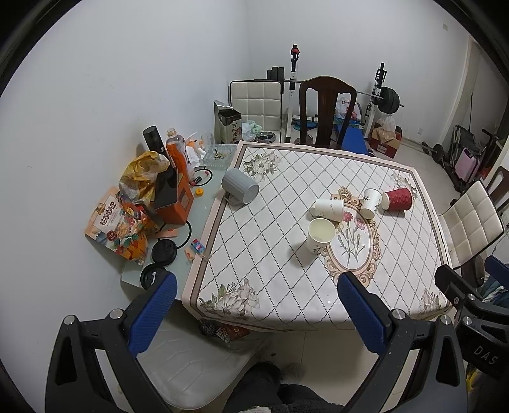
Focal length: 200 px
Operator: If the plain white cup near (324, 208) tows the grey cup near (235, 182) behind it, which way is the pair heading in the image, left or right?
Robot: Right.
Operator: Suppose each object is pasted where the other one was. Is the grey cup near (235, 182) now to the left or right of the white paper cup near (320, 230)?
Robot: Right.
